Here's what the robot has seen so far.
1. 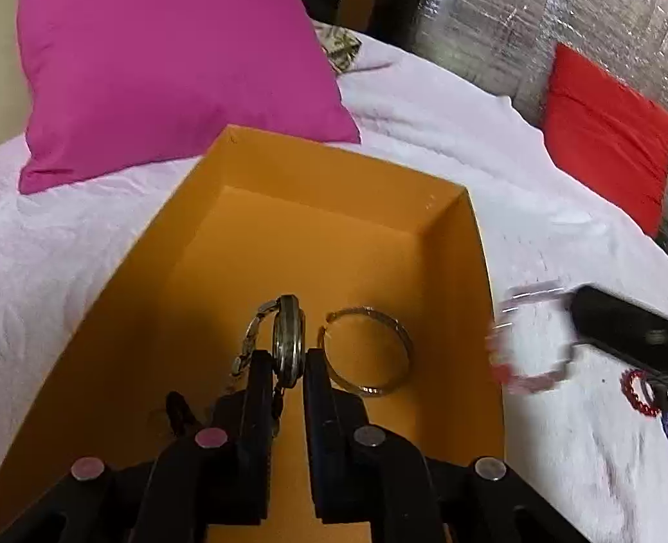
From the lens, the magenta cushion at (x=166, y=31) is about twenty-nine centimetres away.
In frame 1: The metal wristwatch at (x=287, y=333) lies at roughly twelve centimetres from the camera.
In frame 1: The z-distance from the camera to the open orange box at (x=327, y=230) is thirty-two centimetres.
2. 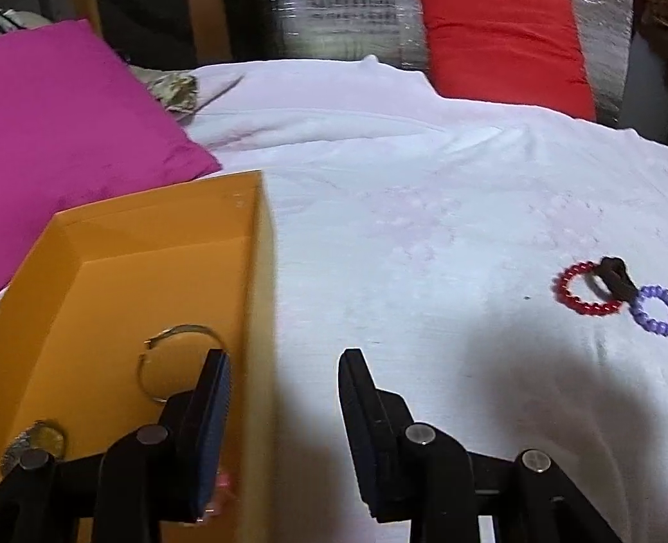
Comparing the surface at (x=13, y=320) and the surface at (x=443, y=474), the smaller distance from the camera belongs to the surface at (x=443, y=474).
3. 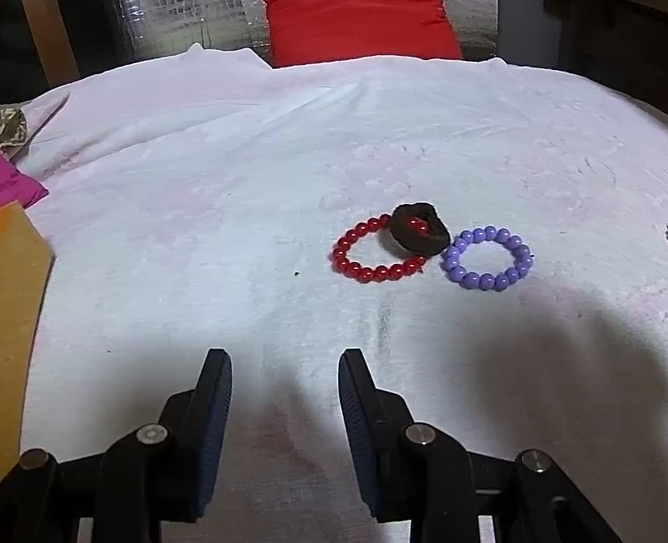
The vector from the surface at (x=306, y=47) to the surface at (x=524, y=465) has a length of seventy-nine centimetres.
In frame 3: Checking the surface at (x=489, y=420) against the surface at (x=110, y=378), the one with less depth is the surface at (x=489, y=420).
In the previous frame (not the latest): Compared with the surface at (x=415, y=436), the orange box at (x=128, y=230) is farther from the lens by twenty-four centimetres.
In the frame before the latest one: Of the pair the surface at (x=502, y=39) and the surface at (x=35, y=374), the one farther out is the surface at (x=502, y=39).
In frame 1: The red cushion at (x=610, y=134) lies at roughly seventy-three centimetres from the camera.
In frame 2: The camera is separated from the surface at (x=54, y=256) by twenty-nine centimetres.
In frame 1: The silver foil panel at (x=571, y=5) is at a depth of seventy centimetres.
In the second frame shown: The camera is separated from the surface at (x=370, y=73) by sixty centimetres.
